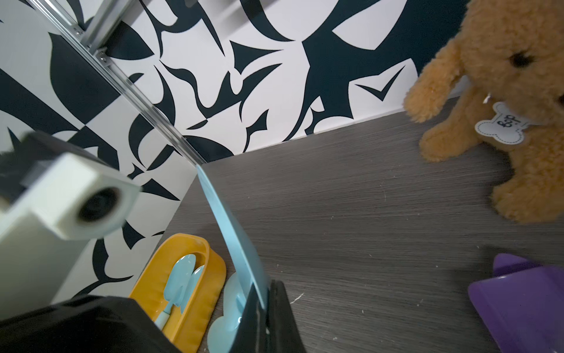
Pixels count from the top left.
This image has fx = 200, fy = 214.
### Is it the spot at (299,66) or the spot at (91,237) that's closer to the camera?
The spot at (91,237)

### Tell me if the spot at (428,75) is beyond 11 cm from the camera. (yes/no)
Yes

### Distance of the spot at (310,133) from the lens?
Approx. 51.7 cm

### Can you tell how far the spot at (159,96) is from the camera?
Approx. 57.0 cm

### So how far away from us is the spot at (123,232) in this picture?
Approx. 52.8 cm

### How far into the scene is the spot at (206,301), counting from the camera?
Approx. 30.0 cm

